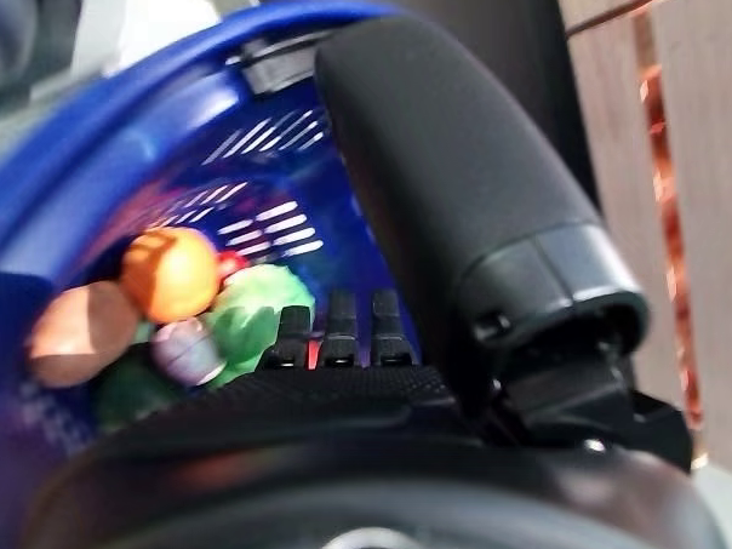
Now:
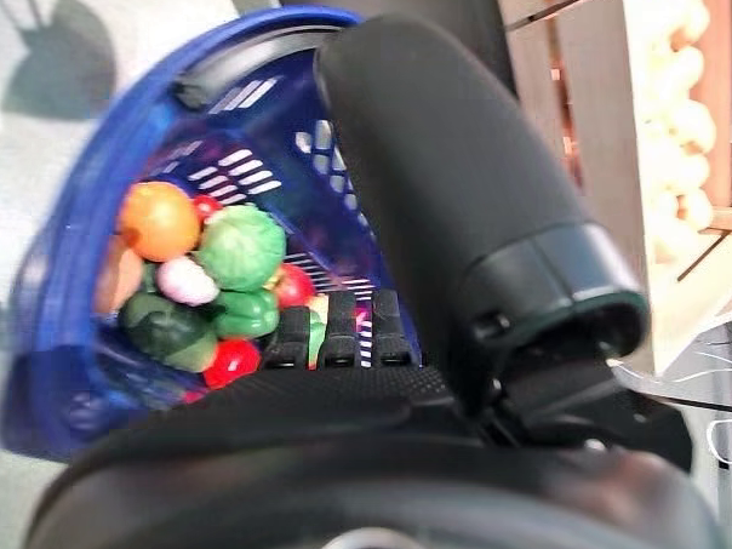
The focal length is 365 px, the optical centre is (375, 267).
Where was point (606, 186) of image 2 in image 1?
[724, 236]
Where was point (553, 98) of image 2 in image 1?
[640, 121]
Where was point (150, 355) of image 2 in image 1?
hidden
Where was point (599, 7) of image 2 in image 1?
out of view
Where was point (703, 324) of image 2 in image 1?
out of view
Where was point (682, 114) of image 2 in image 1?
out of view
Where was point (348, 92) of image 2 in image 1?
on the gripper
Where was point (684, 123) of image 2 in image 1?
out of view
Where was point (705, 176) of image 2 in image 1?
out of view
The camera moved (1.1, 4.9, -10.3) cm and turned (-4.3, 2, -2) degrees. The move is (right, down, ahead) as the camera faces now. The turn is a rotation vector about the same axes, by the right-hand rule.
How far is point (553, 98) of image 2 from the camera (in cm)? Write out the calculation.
Same point in image 1: (640, 121)
Lens distortion: small
Without the rotation = (640, 121) rotated by (4.3, -2, 2) degrees = (635, 102)
Disparity in x = 635 - 553 = 82 px
Pixels from centre = 635 - 375 = 260 px
Depth = (focal length · move right - pixels from centre · move ahead) / disparity = (365 · 1.1 - 260 · (-10.3)) / 82 = (401.5 - (-2678)) / 82 = 3079.5 / 82 = 37.6 cm
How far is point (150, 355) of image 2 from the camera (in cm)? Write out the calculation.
Same point in image 1: hidden, so can't triangulate
Depth ≈ 38.9 cm
